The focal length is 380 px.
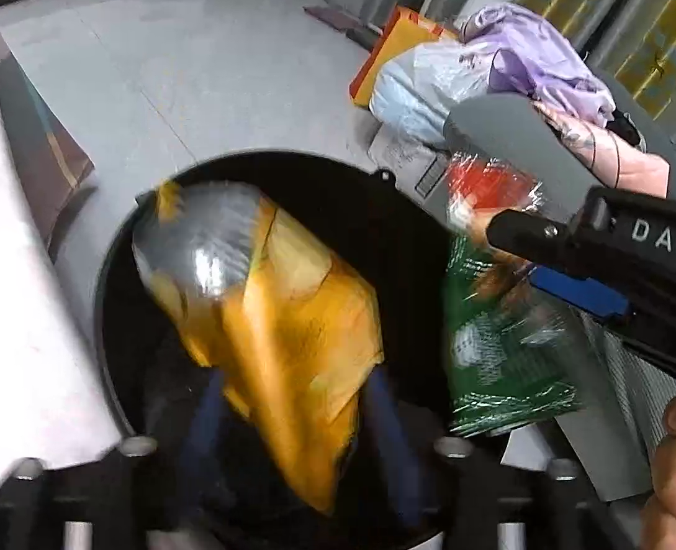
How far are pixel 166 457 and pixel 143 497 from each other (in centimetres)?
1.2

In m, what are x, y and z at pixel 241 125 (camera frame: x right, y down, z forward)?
(-0.232, -0.370, 0.873)

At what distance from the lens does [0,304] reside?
114mm

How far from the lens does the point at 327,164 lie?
232 millimetres

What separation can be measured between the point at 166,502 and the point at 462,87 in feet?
2.912

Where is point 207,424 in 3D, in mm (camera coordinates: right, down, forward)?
(-33, 39, 90)

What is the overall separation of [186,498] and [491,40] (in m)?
1.173

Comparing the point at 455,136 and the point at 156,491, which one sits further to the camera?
the point at 455,136

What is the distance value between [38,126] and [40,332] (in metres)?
0.458

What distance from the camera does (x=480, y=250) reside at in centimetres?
17.2

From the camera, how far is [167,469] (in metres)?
0.069

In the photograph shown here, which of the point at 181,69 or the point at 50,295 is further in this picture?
the point at 181,69

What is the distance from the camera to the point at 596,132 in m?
0.554

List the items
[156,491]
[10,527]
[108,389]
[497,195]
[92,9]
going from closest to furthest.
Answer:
[10,527] → [156,491] → [108,389] → [497,195] → [92,9]

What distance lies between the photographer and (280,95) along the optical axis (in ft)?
3.340

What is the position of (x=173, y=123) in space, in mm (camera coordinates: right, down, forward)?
(-378, -360, 788)

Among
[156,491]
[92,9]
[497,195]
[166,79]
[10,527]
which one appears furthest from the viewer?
[92,9]

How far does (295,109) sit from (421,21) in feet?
1.798

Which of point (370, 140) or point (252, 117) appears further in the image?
point (370, 140)

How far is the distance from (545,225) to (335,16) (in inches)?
77.44

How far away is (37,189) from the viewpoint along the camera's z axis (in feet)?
1.353

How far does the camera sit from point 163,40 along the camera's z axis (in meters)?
0.985

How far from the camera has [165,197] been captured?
0.154 metres
